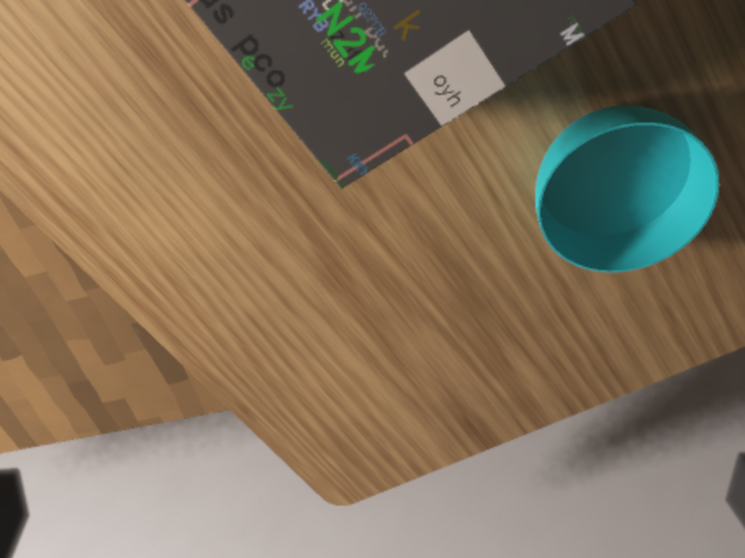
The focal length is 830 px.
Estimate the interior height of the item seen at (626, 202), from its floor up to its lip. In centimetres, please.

2.5 cm

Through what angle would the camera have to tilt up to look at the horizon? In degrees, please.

54°

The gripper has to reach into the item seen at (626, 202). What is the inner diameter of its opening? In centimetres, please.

7.8 cm

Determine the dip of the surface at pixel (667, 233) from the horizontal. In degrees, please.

81°

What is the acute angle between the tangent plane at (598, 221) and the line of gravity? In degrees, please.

90°

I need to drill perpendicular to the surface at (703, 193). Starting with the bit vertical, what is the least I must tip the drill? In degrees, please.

84°

